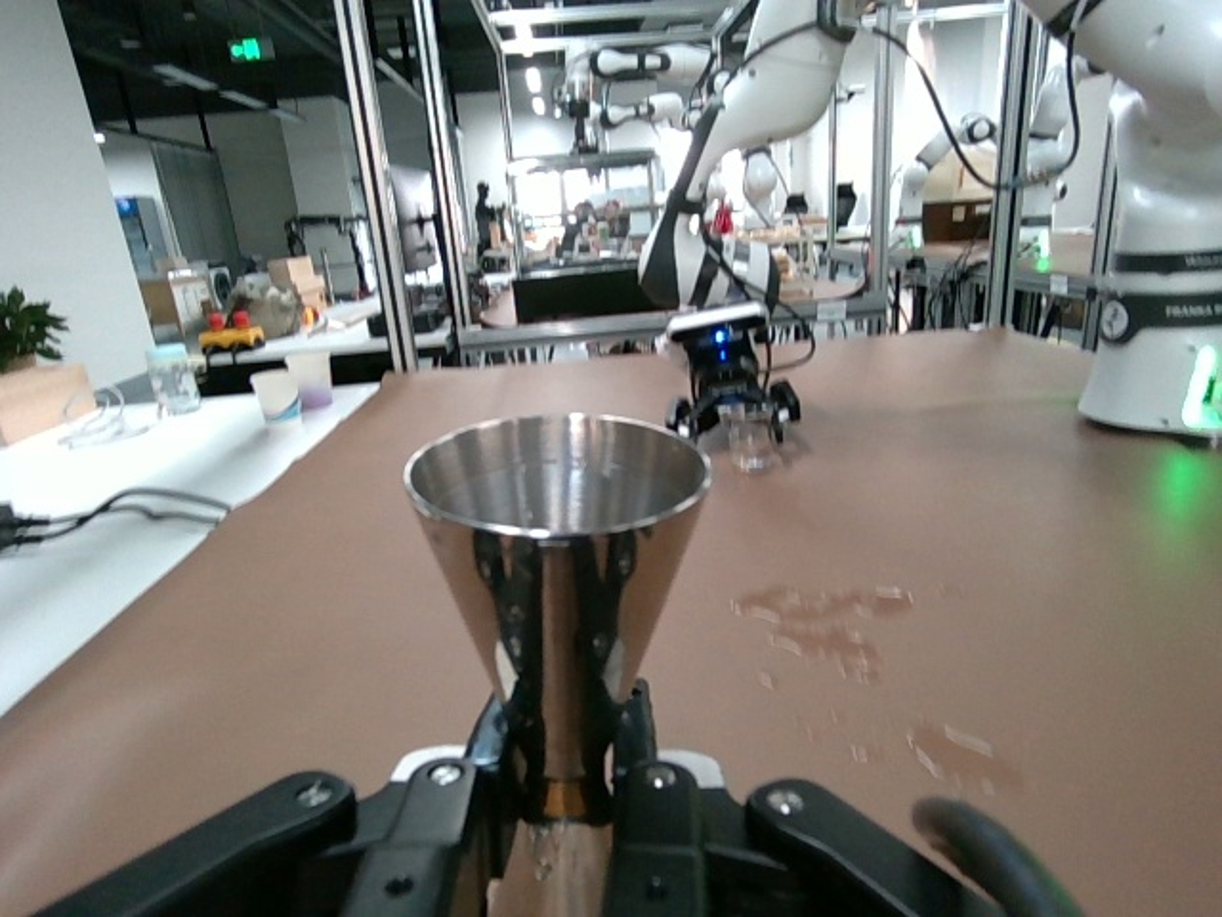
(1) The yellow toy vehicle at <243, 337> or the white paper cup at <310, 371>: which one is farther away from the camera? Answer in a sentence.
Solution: I'd go with the yellow toy vehicle.
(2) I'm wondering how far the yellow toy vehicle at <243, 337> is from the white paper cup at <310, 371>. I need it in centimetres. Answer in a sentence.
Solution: I'd say 84.6 cm.
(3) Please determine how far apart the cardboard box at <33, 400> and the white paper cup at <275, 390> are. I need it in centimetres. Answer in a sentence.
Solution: I'd say 46.4 cm.
